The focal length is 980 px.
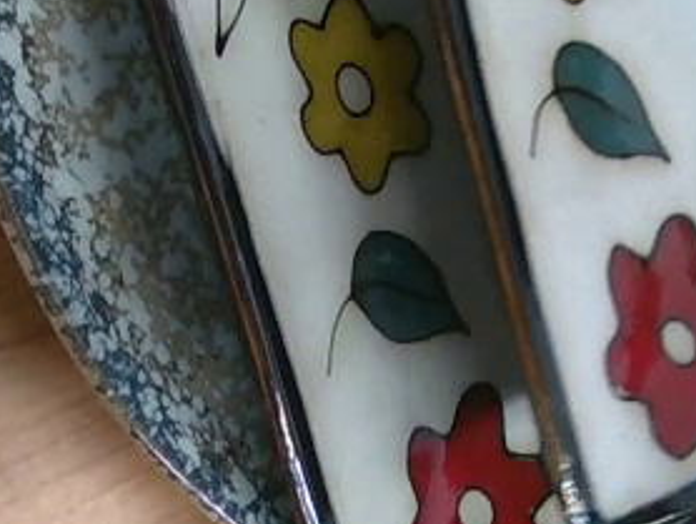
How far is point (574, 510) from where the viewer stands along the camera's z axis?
158 mm

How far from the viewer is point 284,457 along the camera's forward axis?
15.7cm

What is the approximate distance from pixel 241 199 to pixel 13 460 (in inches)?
2.34

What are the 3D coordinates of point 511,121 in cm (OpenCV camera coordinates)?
(2.6, -2.2, 15.9)

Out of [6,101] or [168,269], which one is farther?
[168,269]

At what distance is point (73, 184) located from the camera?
0.500 ft

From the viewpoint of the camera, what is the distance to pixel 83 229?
15.2 cm

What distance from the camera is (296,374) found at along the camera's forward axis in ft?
0.516

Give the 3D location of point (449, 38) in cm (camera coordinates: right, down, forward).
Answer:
(1.6, -3.5, 15.8)

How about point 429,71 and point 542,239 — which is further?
point 429,71

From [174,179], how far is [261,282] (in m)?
0.029

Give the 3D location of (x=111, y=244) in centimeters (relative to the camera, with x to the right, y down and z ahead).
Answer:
(-3.8, -0.3, 15.8)

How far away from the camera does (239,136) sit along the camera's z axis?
0.152 meters

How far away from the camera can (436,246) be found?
0.610 feet

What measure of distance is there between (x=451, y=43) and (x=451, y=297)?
2.01 inches

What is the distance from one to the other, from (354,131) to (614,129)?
1.79 inches

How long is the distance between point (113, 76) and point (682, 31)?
10.5cm

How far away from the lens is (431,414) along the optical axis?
0.183 metres

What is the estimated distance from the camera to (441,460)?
7.21 inches

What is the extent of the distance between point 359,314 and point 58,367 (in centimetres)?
5.2

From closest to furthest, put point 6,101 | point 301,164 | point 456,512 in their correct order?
point 6,101 < point 301,164 < point 456,512

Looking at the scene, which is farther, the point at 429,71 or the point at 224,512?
the point at 429,71

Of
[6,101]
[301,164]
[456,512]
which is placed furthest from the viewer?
[456,512]
